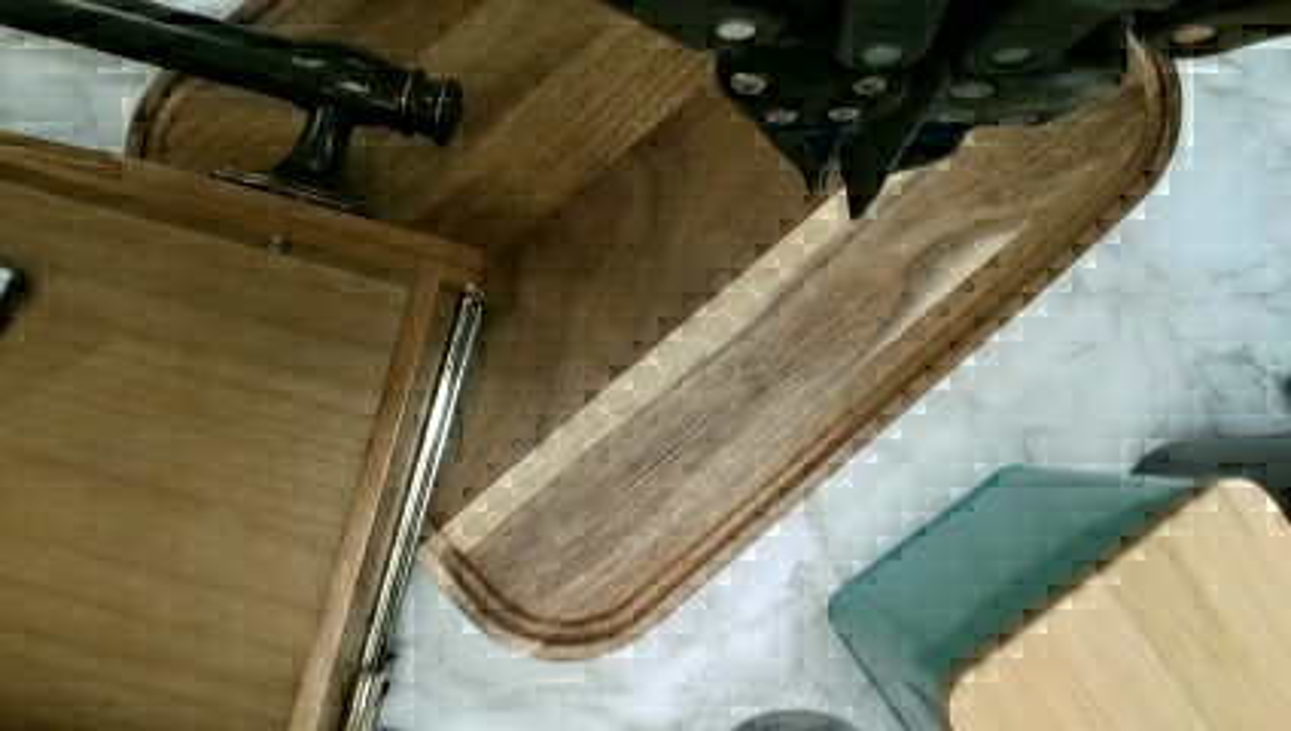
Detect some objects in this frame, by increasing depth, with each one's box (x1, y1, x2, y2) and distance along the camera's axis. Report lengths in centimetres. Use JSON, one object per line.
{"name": "light wooden board", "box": [947, 481, 1291, 731], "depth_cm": 26.2}
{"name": "teal container", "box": [828, 466, 1194, 731], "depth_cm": 32.3}
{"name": "light wooden board", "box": [0, 137, 478, 731], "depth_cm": 36.9}
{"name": "light wooden board", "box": [423, 61, 1178, 658], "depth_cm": 39.2}
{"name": "wooden cutting board", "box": [134, 0, 1178, 658], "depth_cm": 39.7}
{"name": "light wooden board", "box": [131, 0, 712, 250], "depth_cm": 40.4}

